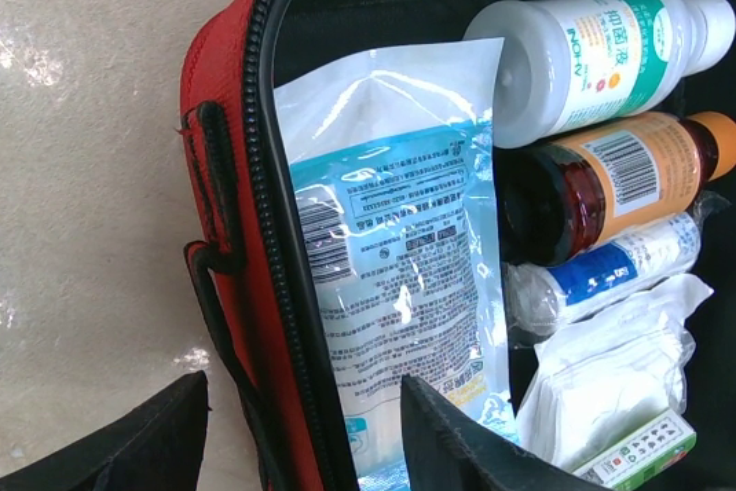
The distance from the fingertips to the green box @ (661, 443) is 17 cm.
Counting only the direction the gripper points, the white bottle cap is ahead of the jaw tips by 12 cm.
Measured sideways from the fingers, the position of the white bottle cap is 15 cm to the right.
